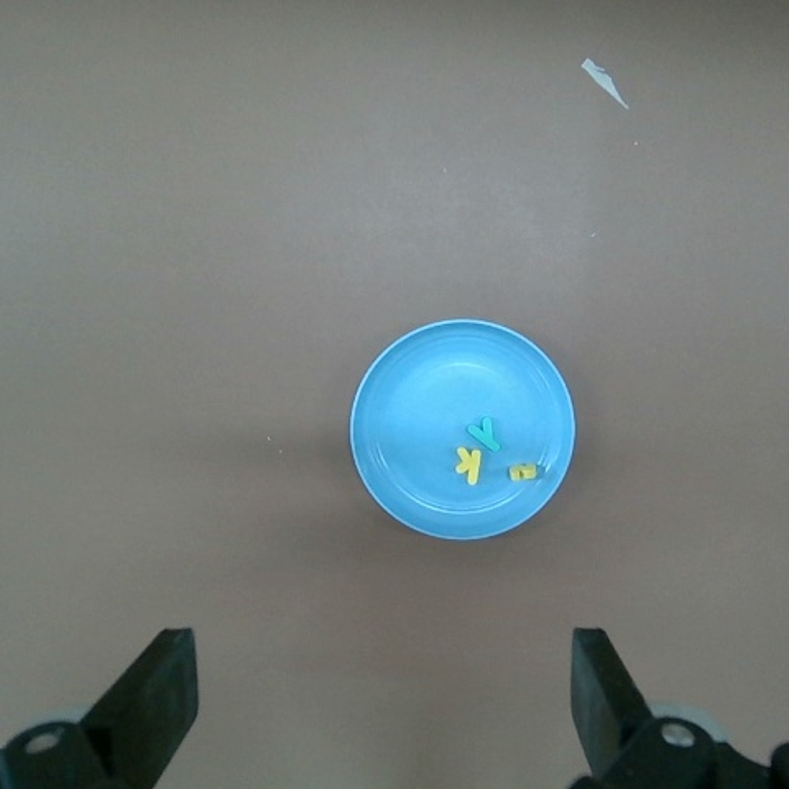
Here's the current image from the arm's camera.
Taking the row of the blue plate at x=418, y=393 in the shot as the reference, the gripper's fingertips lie below it.
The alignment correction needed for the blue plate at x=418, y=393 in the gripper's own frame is 0 centimeters right and 3 centimeters up.
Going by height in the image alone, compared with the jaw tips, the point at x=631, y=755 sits lower.
